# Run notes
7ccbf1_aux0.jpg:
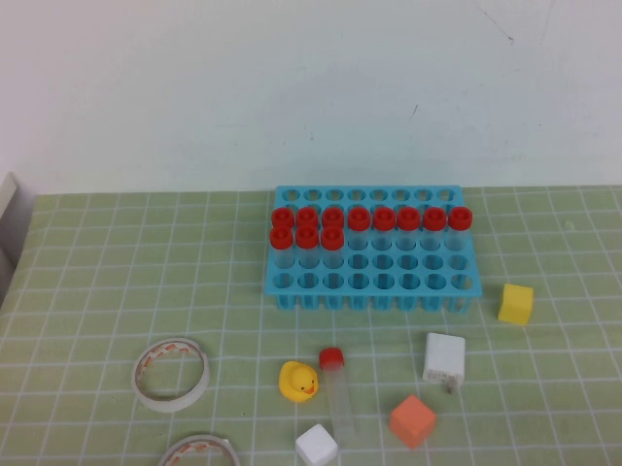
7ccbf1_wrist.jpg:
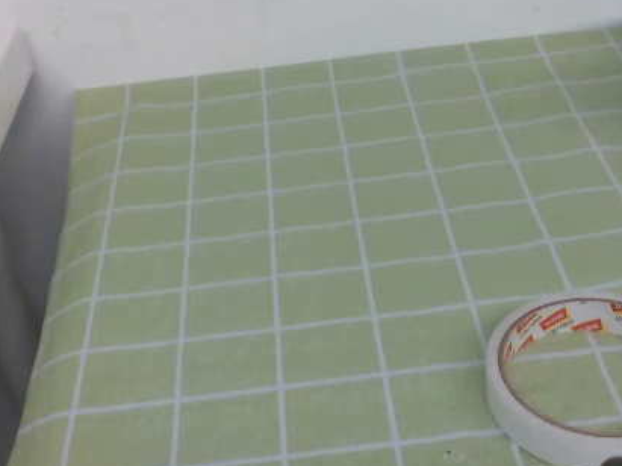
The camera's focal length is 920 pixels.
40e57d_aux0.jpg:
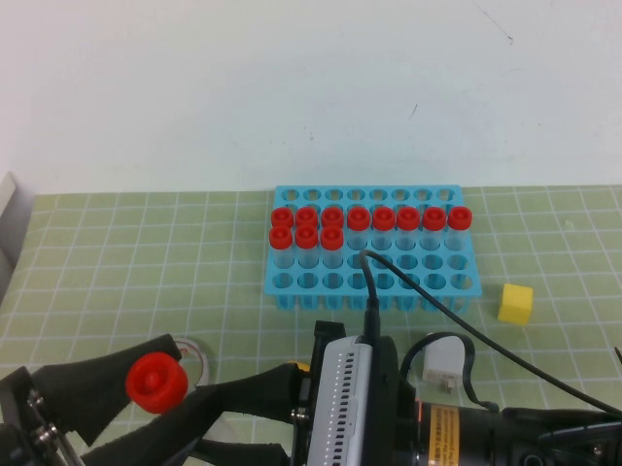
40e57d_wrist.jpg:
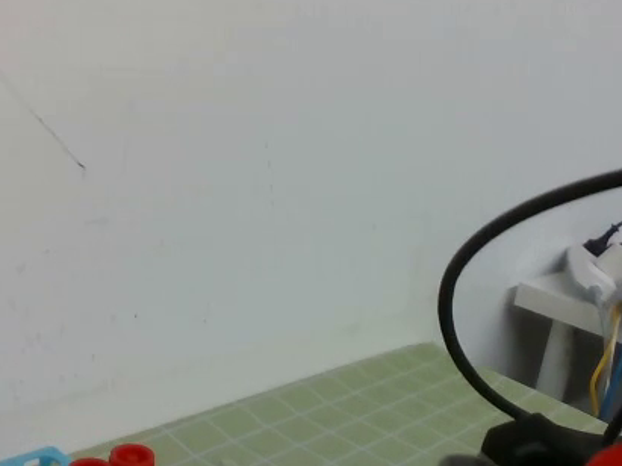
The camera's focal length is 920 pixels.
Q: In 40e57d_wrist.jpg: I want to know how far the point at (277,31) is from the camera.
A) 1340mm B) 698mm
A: B
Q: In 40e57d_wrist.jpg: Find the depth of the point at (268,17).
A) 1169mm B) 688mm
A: B
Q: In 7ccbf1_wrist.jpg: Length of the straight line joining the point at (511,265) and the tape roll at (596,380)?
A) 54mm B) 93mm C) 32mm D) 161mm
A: B
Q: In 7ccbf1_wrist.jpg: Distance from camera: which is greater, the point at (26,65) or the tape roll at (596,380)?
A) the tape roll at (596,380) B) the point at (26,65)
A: B
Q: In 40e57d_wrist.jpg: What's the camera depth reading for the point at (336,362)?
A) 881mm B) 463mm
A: A
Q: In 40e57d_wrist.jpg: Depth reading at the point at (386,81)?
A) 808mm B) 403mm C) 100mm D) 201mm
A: A
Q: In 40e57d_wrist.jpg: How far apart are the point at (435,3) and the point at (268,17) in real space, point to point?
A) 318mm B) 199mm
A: B
